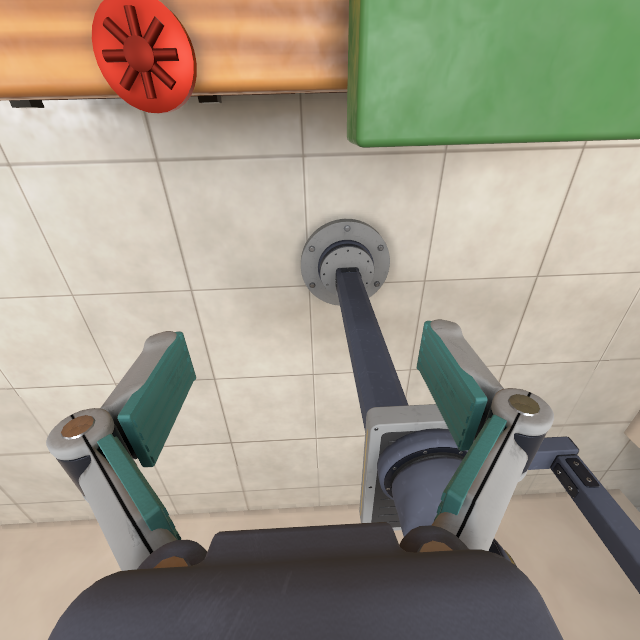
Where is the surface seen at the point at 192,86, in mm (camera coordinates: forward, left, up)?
(338, 135, 246)

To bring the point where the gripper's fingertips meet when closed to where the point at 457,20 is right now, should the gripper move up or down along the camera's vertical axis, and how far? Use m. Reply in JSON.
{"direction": "up", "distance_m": 0.252}

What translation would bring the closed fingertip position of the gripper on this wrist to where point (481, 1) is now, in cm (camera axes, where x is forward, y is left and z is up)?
(11.6, -13.3, 26.2)

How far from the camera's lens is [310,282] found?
4.330 ft

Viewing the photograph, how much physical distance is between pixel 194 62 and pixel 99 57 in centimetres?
9.1

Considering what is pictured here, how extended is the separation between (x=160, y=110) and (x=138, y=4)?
8.3cm

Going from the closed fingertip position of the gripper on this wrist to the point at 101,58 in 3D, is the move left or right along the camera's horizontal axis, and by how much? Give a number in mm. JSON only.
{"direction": "left", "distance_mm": 211}

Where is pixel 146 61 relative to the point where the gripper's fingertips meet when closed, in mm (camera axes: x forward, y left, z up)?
(176, 163, 263)

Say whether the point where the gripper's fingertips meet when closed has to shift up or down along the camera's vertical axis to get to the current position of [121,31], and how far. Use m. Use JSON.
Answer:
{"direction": "up", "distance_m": 0.285}

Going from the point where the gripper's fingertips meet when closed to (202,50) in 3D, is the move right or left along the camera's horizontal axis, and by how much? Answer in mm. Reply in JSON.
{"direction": "left", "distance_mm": 115}

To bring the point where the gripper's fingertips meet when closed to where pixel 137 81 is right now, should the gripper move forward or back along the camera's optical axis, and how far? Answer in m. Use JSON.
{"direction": "forward", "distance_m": 0.192}

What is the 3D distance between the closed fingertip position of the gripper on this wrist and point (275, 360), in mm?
1476

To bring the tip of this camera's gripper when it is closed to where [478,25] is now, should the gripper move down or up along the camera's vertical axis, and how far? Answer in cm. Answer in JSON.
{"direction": "up", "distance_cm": 25.0}

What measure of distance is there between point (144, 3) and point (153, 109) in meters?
0.08

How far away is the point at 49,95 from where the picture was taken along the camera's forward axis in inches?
13.71

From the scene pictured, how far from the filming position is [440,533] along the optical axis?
6.2 cm

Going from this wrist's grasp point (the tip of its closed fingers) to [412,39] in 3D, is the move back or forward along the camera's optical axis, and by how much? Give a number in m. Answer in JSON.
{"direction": "forward", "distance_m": 0.127}

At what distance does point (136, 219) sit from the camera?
1203 mm

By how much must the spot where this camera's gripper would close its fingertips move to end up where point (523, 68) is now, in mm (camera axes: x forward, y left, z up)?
(140, -181, 228)

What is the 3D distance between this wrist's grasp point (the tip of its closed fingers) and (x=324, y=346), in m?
1.42
